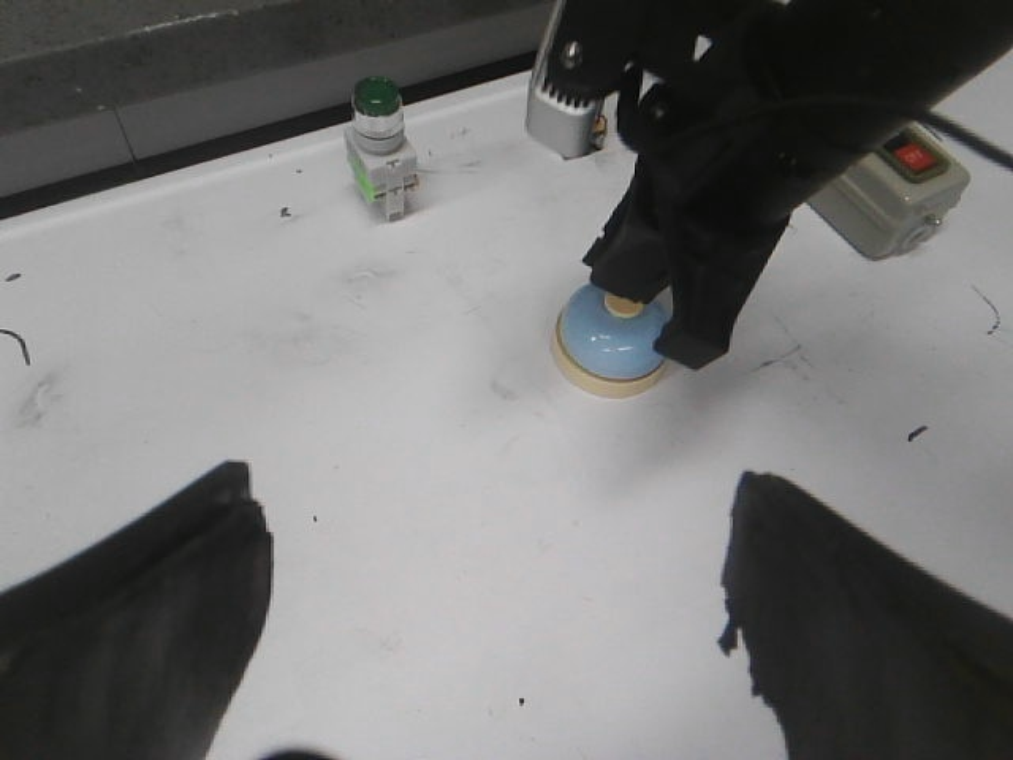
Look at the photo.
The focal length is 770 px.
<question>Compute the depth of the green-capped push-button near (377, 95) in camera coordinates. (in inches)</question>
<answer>Seen from the camera, the green-capped push-button near (377, 95) lies at a depth of 15.7in.</answer>
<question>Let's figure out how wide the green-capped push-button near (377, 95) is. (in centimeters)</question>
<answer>Edge to edge, the green-capped push-button near (377, 95) spans 2.3cm.</answer>
